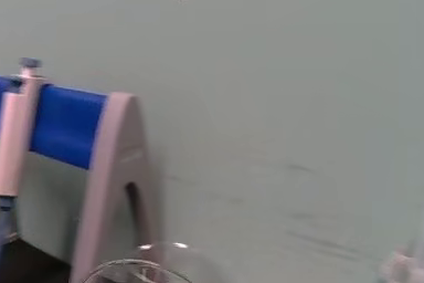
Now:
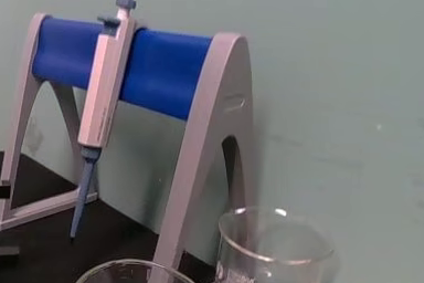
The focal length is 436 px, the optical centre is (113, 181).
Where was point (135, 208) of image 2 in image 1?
[54, 245]
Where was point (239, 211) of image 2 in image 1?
[145, 247]
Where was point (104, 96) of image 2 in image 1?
[14, 148]
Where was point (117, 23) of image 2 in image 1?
[23, 82]
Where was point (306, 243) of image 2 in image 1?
[204, 273]
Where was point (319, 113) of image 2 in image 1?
[207, 157]
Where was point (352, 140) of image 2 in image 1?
[235, 180]
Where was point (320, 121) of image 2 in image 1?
[208, 163]
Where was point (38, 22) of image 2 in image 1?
out of view
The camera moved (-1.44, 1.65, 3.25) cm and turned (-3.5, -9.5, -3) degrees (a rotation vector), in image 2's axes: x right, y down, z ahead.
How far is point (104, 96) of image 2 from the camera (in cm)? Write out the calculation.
In image 1: (14, 148)
Lens distortion: small
Without the rotation = (14, 148) rotated by (3.5, 9.5, 3) degrees = (90, 119)
Parallax in y = 119 - 96 = 23 px
Pixels from centre = 119 - 181 = -62 px
Depth = (focal length * move down - pixels from centre * move ahead) / parallax = (436 * 1.65 - (-62) * 3.25) / 23 = (719.4 - (-201.5)) / 23 = 920.9 / 23 = 40.0 cm
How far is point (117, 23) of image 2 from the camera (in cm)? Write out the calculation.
In image 1: (23, 82)
Lens distortion: small
Without the rotation = (23, 82) rotated by (3.5, 9.5, 3) degrees = (102, 53)
Parallax in y = 53 - 23 = 30 px
Pixels from centre = 53 - 181 = -128 px
Depth = (focal length * move down - pixels from centre * move ahead) / parallax = (436 * 1.65 - (-128) * 3.25) / 30 = (719.4 - (-416)) / 30 = 1135.4 / 30 = 37.8 cm
